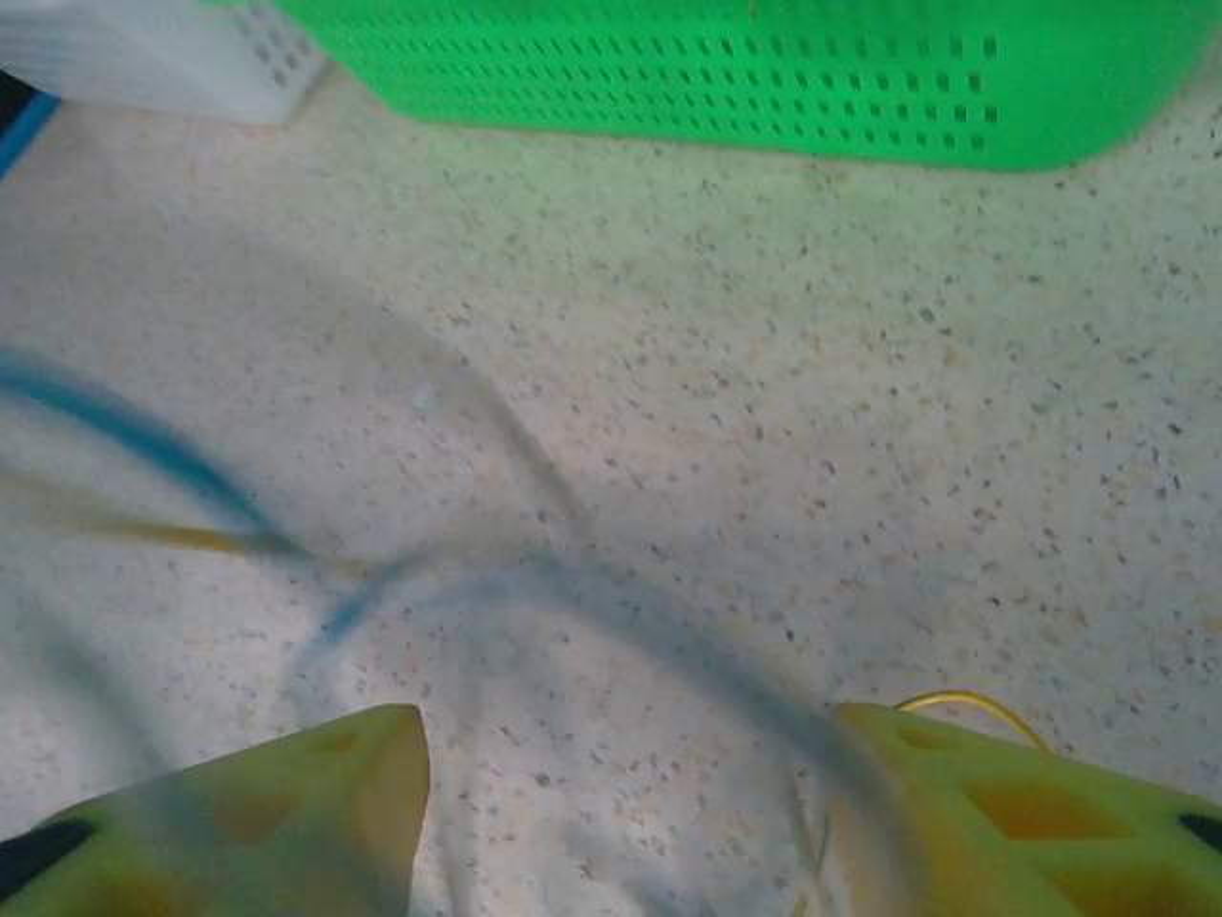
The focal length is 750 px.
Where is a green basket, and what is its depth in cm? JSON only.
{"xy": [986, 85], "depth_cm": 17.7}
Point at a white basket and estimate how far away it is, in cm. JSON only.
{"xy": [239, 65], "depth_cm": 34.6}
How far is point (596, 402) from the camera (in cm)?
23.6
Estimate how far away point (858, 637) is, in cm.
17.7
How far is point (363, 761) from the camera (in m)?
0.076
